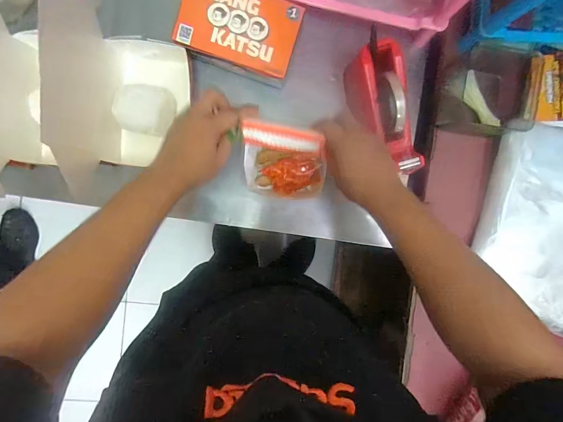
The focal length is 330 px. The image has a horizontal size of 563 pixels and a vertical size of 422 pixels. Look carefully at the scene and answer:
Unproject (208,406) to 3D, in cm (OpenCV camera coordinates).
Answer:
(-4.8, 12.9, 22.5)

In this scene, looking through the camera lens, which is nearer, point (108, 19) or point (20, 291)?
point (20, 291)

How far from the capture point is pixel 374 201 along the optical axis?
38.0 cm

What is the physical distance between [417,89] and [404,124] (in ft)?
0.402

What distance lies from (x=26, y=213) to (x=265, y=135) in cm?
121.4

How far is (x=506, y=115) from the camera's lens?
0.521 m

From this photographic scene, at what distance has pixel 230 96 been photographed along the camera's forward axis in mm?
546

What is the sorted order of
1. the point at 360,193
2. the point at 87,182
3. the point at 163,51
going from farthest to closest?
1. the point at 163,51
2. the point at 87,182
3. the point at 360,193

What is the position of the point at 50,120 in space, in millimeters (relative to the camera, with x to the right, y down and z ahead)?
(-259, -102, 397)

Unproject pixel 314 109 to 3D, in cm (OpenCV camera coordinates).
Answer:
(5.6, -17.2, 56.1)

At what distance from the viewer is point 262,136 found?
1.392ft

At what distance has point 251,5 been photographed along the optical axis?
0.488 m

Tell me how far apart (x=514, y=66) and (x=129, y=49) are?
1.966 ft

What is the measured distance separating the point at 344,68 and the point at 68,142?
0.417 m

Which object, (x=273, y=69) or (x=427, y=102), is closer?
(x=273, y=69)

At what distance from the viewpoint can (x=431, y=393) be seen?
54.7 centimetres

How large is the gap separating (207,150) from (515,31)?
50.9cm

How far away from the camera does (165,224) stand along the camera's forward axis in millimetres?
1186

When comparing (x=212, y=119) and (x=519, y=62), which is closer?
(x=212, y=119)

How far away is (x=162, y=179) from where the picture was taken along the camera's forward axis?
0.393 meters

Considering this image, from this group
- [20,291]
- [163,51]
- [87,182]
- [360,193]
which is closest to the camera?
[20,291]

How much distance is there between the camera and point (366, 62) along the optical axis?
46.8 centimetres

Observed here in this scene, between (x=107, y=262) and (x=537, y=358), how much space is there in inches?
16.01
